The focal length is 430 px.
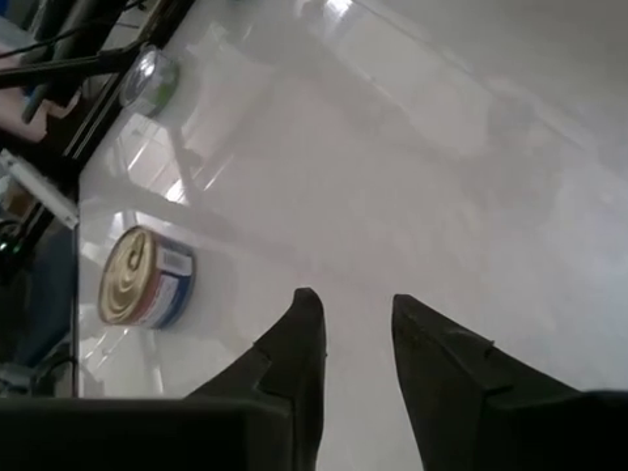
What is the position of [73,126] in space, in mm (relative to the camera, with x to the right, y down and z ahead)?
(-416, -189, 732)

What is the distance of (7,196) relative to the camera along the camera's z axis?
4.803 ft

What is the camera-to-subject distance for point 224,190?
1.217 feet

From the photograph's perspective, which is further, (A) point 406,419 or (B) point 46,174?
(B) point 46,174

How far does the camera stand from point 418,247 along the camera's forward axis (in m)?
0.222

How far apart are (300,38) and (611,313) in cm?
31.4

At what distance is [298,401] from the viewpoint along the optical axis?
0.064 metres

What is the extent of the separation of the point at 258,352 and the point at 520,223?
0.519 ft

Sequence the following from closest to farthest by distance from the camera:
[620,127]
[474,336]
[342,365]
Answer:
[474,336] → [620,127] → [342,365]

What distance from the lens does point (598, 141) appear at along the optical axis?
0.585 ft

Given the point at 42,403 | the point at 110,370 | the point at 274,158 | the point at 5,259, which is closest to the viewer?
the point at 42,403

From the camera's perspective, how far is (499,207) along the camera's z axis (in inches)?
7.83

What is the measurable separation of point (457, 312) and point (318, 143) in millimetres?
160

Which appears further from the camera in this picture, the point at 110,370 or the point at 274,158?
the point at 110,370

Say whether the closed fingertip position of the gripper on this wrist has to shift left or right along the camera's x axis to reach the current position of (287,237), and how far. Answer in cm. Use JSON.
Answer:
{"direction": "left", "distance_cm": 3.0}

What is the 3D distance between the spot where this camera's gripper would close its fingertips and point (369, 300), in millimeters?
126

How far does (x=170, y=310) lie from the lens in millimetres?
346

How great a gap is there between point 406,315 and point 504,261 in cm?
11.9

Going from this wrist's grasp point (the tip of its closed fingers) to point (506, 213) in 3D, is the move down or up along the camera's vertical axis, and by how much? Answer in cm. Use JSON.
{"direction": "up", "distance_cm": 2.9}

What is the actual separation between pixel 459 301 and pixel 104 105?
2.185 ft

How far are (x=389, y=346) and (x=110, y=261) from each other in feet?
0.917

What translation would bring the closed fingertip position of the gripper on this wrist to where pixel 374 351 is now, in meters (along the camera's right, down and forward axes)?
(0.020, 0.041, 0.111)

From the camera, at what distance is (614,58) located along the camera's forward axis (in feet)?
0.605

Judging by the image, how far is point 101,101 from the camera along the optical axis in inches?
26.55

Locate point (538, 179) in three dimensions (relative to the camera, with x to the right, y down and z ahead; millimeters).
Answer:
(102, -25, 191)

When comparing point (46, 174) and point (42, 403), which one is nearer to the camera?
point (42, 403)

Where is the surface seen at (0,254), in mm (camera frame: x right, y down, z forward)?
(-557, 34, 749)
